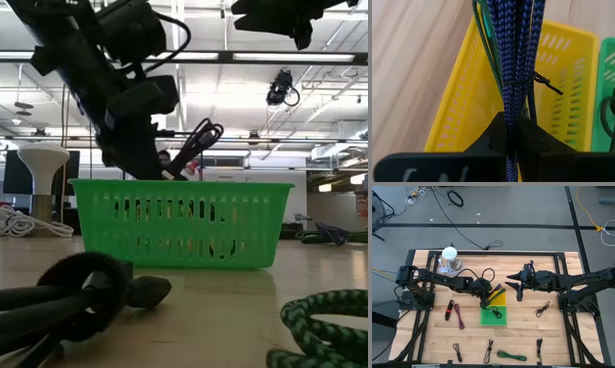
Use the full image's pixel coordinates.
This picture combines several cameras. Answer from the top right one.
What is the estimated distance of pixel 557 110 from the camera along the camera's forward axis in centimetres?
16.9

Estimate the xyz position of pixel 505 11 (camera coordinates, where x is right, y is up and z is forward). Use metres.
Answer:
(0.005, 0.032, 0.066)

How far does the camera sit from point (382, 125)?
0.16 metres

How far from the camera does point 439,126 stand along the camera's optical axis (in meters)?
0.11

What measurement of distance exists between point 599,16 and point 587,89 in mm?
162

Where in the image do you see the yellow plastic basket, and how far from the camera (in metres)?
(570, 65), 0.163 metres

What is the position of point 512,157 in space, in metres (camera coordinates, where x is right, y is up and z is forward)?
(0.011, -0.038, 0.091)

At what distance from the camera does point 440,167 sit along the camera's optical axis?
0.04 metres

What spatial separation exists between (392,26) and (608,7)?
291 mm

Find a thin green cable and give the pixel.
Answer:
(488, 52)

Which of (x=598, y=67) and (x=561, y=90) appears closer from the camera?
(x=598, y=67)

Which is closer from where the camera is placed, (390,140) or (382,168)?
(382,168)

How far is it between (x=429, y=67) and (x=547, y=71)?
0.439 feet

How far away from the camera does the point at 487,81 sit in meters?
0.18

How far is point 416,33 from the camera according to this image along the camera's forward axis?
19.5cm

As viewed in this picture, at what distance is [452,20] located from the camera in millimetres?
204

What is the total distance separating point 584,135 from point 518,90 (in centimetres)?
7.8

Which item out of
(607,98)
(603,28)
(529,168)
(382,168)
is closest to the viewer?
(382,168)

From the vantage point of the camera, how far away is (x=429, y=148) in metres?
0.11
